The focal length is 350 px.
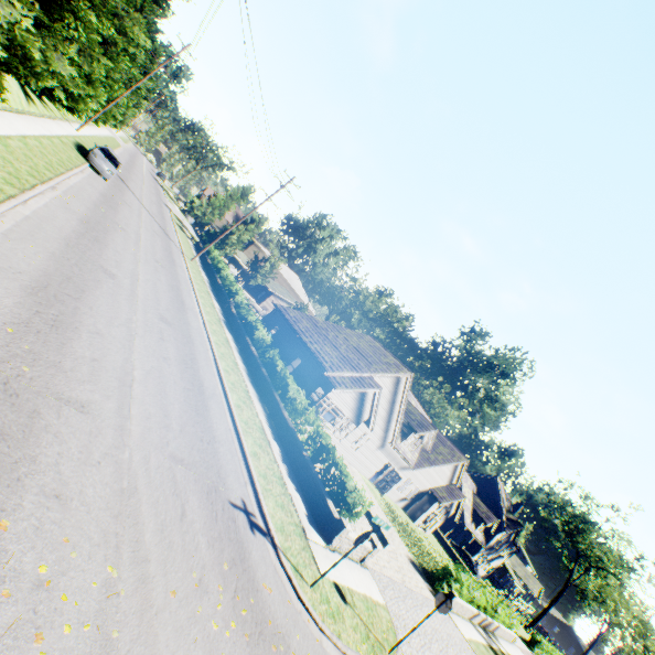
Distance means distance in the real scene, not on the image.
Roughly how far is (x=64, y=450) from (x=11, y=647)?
108 inches

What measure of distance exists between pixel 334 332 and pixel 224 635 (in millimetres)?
22487

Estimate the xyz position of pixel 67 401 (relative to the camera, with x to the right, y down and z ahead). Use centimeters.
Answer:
(-481, 138, 660)

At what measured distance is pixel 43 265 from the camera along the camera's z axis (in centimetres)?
942

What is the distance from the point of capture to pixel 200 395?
12.1m

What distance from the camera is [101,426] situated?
6912 mm

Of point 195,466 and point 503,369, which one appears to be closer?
point 195,466

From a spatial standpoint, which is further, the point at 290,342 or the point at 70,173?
the point at 290,342

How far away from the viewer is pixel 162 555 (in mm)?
5913

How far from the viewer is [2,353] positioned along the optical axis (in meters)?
6.13

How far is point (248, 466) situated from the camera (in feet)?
36.6

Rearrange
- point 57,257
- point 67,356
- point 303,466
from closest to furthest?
point 67,356, point 57,257, point 303,466

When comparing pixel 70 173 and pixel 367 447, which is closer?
pixel 70 173

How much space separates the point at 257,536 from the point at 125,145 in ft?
259

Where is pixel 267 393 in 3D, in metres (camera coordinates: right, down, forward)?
(-3.15, 3.43, 18.53)

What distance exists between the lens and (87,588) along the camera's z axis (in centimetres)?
455

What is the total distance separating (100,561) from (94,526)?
52 centimetres

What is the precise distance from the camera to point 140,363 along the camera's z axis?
1008 cm

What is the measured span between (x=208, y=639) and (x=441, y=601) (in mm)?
7524

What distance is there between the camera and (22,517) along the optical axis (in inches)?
177

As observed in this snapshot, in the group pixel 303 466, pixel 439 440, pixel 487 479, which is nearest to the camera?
pixel 303 466

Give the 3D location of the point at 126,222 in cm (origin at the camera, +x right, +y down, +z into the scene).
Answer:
(-1208, -632, 2126)

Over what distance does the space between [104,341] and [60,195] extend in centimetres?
936
